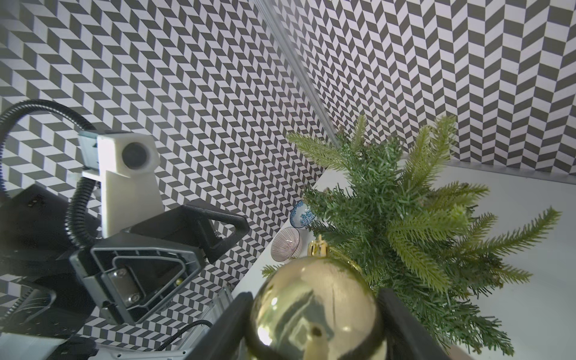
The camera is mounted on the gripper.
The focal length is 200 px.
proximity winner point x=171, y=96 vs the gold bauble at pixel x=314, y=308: gold bauble at pixel x=314, y=308
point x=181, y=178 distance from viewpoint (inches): 23.5
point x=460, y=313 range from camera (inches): 8.1
